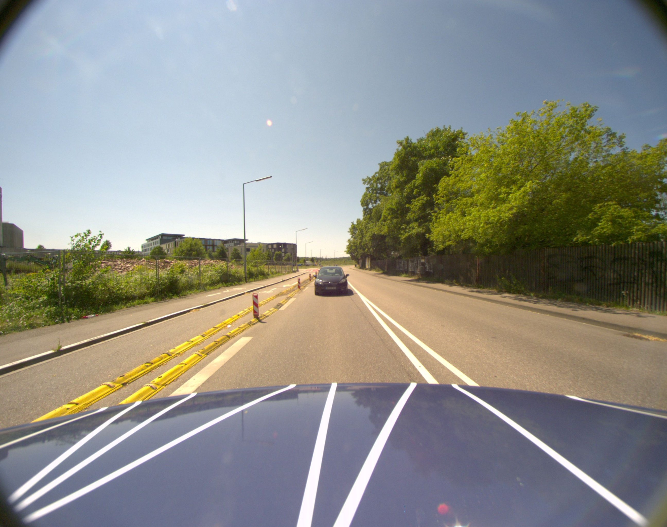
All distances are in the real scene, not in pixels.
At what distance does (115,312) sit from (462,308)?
40.6 ft

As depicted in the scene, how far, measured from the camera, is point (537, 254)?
10.2 m

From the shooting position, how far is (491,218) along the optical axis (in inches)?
357

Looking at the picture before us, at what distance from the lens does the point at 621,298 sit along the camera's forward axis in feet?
24.4

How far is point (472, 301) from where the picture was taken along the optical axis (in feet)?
34.7

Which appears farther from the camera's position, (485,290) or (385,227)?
(385,227)

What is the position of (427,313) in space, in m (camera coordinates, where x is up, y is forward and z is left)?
(-1.62, 8.04, -3.18)

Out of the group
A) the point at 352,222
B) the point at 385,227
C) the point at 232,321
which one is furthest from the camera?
the point at 352,222

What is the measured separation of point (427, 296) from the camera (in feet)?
40.4

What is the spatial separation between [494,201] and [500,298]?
448 centimetres

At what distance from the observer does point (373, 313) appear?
7894 mm

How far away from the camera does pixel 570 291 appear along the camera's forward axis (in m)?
8.95

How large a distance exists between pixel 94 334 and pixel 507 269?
52.3 ft

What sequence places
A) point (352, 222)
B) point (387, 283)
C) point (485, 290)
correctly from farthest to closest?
point (352, 222) > point (387, 283) > point (485, 290)

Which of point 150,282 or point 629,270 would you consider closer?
point 629,270

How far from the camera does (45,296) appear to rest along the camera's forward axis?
6.76m

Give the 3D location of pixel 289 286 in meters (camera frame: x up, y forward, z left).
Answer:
(-1.60, 18.19, 3.50)

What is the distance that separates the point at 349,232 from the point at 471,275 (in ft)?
152

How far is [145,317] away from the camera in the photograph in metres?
7.55

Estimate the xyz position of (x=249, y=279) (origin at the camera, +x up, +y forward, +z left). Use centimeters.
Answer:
(-121, 2178, 790)

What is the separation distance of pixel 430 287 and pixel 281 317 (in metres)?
11.1

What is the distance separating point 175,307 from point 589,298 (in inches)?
605

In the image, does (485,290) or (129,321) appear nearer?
(129,321)
